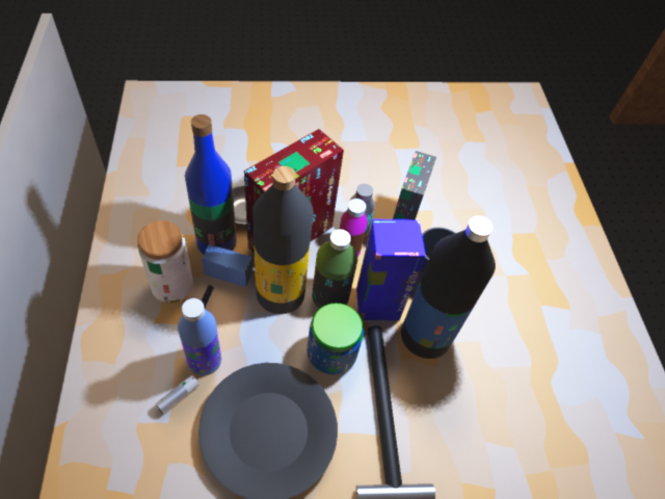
The z-distance from the camera to the hammer at (388, 434) is 86.5 cm.
In camera coordinates, the jar at (165, 261) has a depth of 88.0 cm.
The depth gap between point (180, 400) and the farther point (97, 80) is 147.0 cm.
